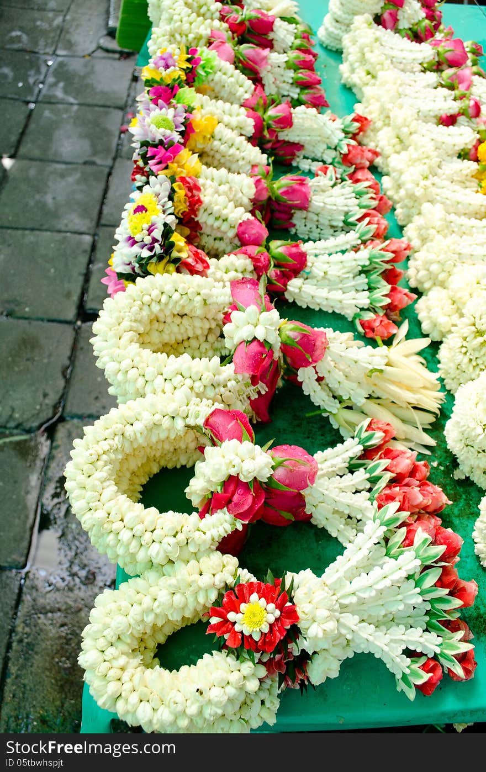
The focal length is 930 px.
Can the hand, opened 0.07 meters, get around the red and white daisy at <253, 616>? yes
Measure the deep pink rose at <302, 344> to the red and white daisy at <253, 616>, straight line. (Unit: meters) ~0.17 meters
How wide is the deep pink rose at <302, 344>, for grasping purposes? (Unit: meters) About 0.03 meters.
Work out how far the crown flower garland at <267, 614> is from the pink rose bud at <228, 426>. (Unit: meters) The distance is about 0.10 meters.
